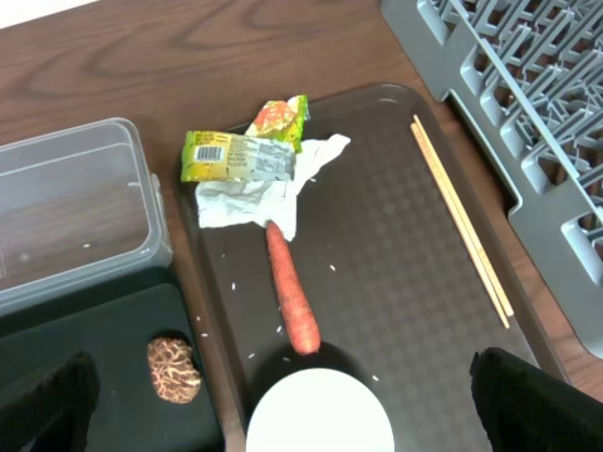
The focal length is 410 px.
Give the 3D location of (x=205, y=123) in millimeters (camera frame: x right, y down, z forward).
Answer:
(-111, -118, 468)

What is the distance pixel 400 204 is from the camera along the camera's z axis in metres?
0.444

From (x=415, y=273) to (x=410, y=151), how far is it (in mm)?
139

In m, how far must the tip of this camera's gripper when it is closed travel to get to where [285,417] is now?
0.275

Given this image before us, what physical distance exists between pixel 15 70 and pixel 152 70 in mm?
167

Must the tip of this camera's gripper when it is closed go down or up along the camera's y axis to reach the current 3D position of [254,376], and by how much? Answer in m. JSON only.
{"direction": "down", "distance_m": 0.108}

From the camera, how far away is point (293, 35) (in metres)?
0.512

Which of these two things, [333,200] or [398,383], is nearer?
[398,383]

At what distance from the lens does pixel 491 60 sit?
0.393 meters

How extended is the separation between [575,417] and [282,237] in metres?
0.358

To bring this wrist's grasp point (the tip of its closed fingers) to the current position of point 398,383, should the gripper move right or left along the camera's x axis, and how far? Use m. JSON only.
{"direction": "right", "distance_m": 0.096}

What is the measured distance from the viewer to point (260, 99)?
48.1 cm

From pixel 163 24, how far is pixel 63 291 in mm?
353

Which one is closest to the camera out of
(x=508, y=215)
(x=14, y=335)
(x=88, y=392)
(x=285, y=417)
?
(x=88, y=392)

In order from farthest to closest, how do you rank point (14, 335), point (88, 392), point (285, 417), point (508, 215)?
1. point (508, 215)
2. point (14, 335)
3. point (285, 417)
4. point (88, 392)

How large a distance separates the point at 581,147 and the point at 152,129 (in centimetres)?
49.0

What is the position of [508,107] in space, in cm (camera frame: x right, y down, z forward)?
(20.8, -12.0, 41.6)

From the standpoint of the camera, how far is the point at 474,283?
421mm

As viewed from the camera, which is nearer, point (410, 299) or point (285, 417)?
point (285, 417)

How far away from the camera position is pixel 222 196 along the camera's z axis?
42.6 cm

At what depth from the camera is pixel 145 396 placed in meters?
0.372

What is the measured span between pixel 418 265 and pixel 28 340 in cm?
39.3

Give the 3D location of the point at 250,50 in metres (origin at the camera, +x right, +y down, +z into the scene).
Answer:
(-0.063, -0.217, 0.502)

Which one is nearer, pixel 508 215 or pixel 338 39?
pixel 508 215

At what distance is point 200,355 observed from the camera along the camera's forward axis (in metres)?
0.382

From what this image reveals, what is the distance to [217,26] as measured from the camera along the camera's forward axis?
0.511m

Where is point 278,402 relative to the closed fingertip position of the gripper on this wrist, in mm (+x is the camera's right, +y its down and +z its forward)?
(-15, 114, 245)
